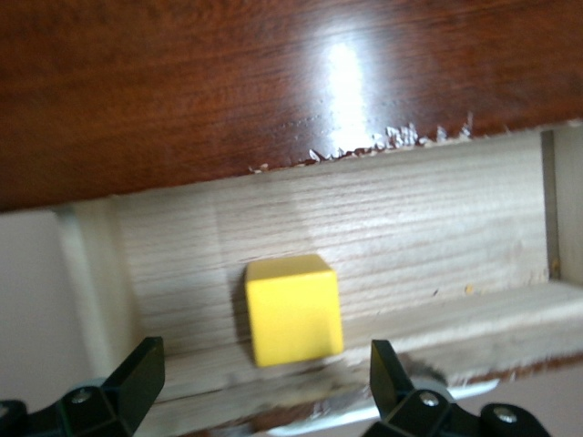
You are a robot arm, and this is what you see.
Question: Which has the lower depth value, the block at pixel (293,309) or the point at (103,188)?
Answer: The point at (103,188)

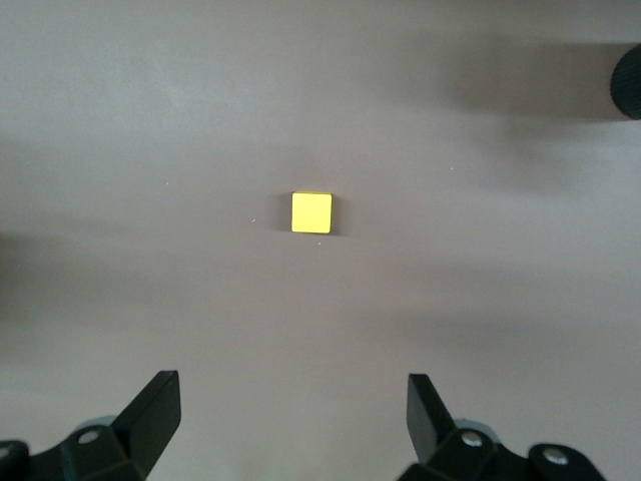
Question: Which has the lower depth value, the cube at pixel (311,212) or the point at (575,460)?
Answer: The point at (575,460)

